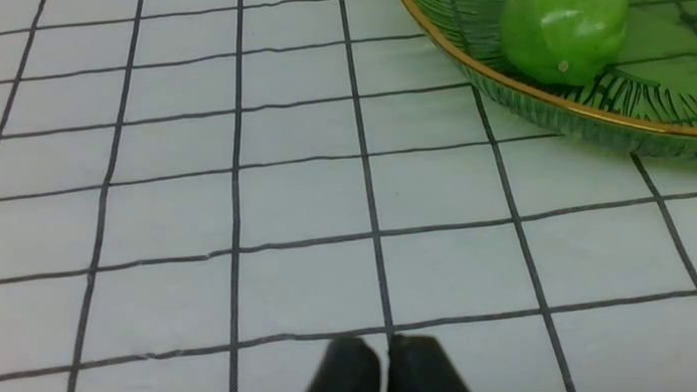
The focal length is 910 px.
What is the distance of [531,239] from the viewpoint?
0.297 meters

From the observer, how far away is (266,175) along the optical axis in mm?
331

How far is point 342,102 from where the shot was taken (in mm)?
360

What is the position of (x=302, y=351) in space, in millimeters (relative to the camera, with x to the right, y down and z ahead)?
(-14, 46, 271)

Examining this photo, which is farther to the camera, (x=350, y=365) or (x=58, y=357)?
(x=58, y=357)

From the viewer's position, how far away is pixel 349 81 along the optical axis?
1.209 feet

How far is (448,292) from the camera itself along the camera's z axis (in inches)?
11.13

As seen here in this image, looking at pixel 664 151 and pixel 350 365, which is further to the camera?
pixel 664 151

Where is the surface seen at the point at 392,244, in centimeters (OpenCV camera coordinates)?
(1.5, 1.6, 30.0)

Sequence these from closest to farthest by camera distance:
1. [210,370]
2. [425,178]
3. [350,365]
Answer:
[350,365], [210,370], [425,178]

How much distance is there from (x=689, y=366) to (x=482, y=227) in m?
0.078

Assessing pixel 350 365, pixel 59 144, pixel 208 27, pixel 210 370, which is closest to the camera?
pixel 350 365

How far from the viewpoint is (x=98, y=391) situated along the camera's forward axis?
0.268 m

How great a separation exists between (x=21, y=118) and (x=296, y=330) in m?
0.164

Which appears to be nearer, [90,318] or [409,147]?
[90,318]

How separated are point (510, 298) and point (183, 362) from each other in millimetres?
101

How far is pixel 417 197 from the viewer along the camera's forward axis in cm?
31.6

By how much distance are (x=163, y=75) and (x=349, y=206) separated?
11.7 cm

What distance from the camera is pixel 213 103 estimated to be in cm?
36.6

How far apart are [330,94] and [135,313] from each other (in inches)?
4.88

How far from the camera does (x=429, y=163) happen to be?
328mm

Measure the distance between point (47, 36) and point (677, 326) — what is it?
296mm

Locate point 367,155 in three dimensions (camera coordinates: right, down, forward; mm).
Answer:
(7, -15, 334)
